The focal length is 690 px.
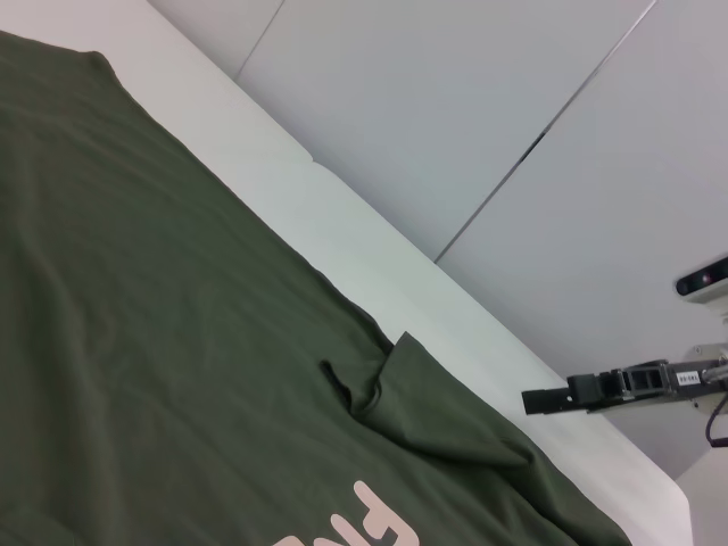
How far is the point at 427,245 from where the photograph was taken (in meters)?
0.91

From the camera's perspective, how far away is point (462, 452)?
0.45m

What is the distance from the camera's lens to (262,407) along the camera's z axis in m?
0.38

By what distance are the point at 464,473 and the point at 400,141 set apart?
1.799 ft

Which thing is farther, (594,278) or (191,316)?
(594,278)

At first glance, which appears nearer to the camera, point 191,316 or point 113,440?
point 113,440

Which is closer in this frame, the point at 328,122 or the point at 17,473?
the point at 17,473

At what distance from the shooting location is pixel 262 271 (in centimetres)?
51.0

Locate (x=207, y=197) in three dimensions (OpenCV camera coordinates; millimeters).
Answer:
(-120, -65, 557)

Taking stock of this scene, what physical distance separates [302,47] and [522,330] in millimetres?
472

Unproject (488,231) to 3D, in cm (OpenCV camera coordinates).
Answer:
(16.6, -5.8, 87.1)

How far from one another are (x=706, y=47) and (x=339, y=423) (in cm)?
60.9

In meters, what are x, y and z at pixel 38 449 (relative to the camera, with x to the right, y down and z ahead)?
(-0.119, 0.065, 0.262)

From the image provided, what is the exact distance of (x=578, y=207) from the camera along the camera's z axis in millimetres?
824

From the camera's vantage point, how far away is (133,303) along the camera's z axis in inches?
14.89

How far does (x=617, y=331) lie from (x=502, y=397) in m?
0.27

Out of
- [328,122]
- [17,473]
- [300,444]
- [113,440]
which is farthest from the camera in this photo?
[328,122]

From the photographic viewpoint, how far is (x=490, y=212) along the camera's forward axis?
866 mm

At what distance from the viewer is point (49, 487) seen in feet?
0.83

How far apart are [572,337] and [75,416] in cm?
68.2

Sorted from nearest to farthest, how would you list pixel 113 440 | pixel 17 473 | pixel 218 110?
pixel 17 473 < pixel 113 440 < pixel 218 110

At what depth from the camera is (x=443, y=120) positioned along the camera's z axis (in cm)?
87.1

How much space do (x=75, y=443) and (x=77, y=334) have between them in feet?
0.21
